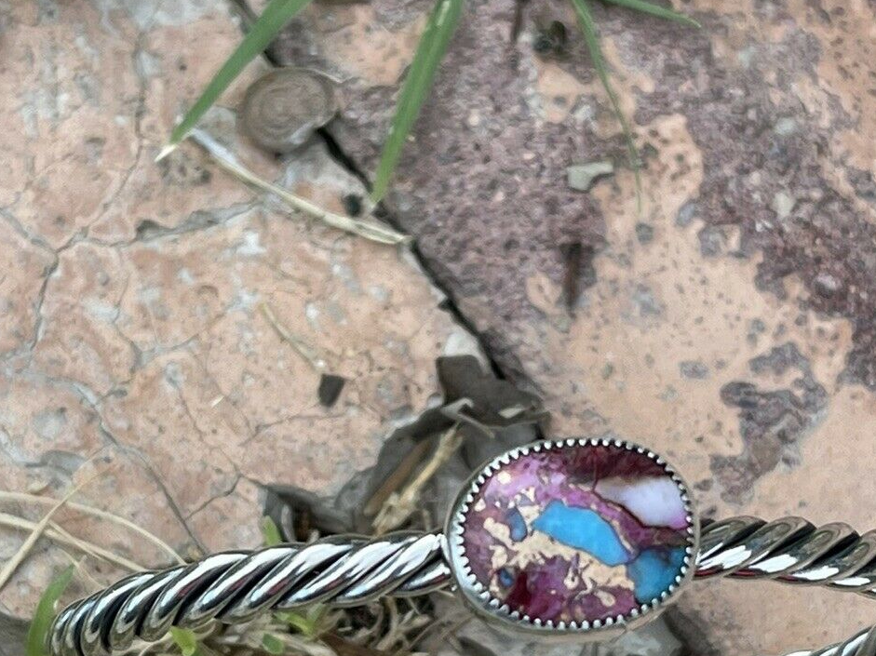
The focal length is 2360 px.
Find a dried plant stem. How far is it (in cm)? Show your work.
Pixel: (296, 200)
Edges: (188, 136), (397, 247)
Size in the image = sqrt((397 - 188)^2 + (247 - 136)^2) = 237 px
Physical size ≈ 1.8 cm
Distance = focal length * physical size / size in the image = 2360 * 1.8 / 237 = 17.9 cm
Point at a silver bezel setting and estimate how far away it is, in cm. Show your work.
Pixel: (555, 627)
Edges: (448, 553), (694, 550)
Size in the image = sqrt((694 - 448)^2 + (553 - 550)^2) = 246 px
Physical size ≈ 1.7 cm
Distance = focal length * physical size / size in the image = 2360 * 1.7 / 246 = 16.3 cm
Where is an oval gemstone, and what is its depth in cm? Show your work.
Pixel: (574, 534)
Edges: (455, 542), (694, 528)
Size in the image = sqrt((694 - 455)^2 + (542 - 528)^2) = 239 px
Physical size ≈ 1.6 cm
Distance = focal length * physical size / size in the image = 2360 * 1.6 / 239 = 15.8 cm
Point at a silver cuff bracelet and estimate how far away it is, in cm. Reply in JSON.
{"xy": [519, 580], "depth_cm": 16.2}
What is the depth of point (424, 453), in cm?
18.4
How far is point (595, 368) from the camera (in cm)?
18.3
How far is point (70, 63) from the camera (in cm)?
18.1
